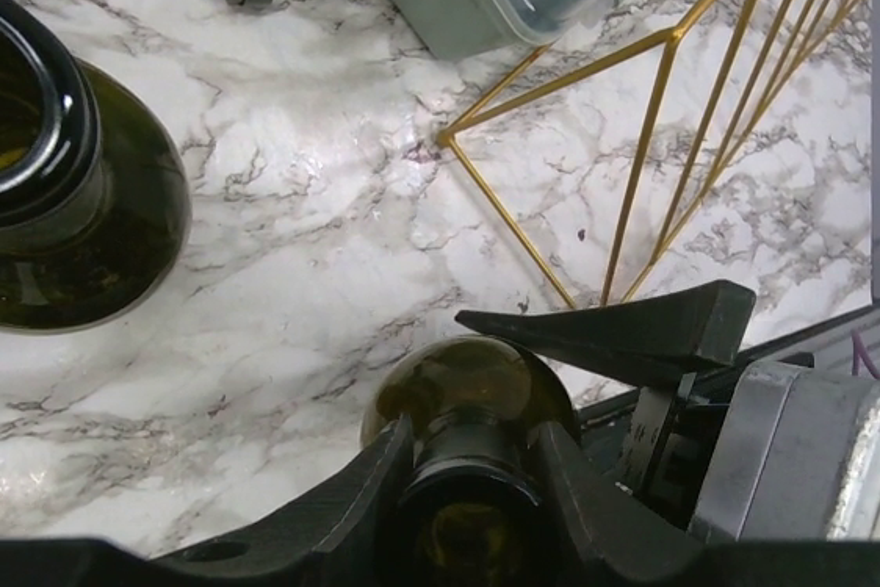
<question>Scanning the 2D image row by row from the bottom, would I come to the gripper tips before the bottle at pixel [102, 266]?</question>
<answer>Yes.</answer>
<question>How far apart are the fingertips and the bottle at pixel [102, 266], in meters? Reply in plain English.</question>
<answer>From the end effector fingertips to the bottle at pixel [102, 266] it is 0.102 m.</answer>
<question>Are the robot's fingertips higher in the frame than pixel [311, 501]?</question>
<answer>Yes.</answer>
